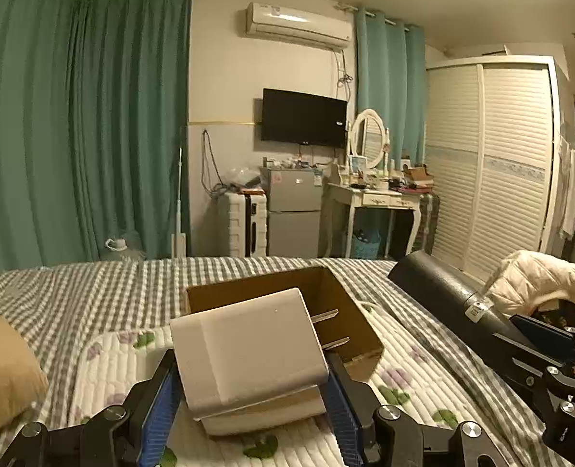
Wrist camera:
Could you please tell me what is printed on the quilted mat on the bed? It has a floral print with purple flowers and green leaves.
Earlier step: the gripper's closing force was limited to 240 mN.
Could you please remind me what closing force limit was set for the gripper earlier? The gripper's closing force was limited to 240 mN.
Tell me how far it is between the spot at (269,142) and the open cardboard box located at (354,317). 2.11 meters.
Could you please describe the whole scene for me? This is a bedroom seen over a bed, where a black gripper holds a pale, box-shaped object in front of an open brown box. Another dark robotic arm or tool reaches in from the right. Behind the bed are green curtains, a wall-mounted television, an air conditioner, a small grey fridge, a white dressing table with a mirror, and a white louvred wardrobe.
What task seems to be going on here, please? The gripper seems to be moving a pale, box-shaped object into or out of the open box.
